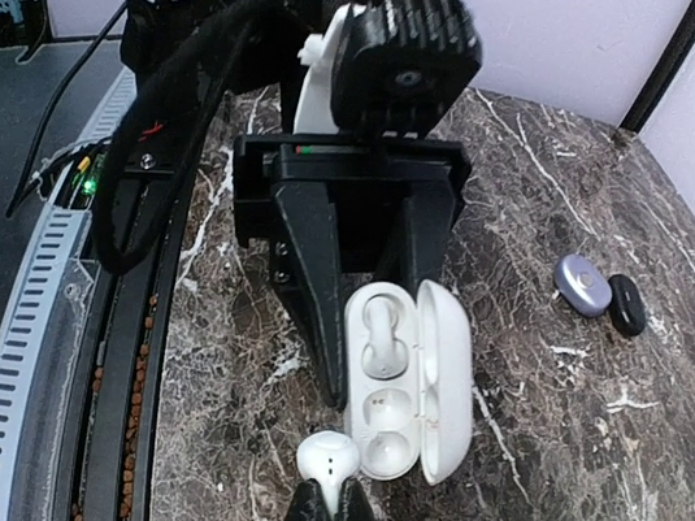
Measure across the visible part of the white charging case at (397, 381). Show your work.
Actual size ≈ 3.9 cm
Endpoints: (349, 381), (472, 383)
Size in pixels = √((472 − 349)² + (383 − 381)²) = 123 px
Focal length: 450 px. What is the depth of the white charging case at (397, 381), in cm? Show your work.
Depth = focal length × actual size / size in pixels = 450 × 3.9 / 123 = 14.3 cm
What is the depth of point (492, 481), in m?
0.260
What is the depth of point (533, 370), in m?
0.317
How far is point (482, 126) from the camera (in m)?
0.521
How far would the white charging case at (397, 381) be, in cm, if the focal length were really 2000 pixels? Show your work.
Depth = focal length × actual size / size in pixels = 2000 × 3.9 / 123 = 63.4 cm
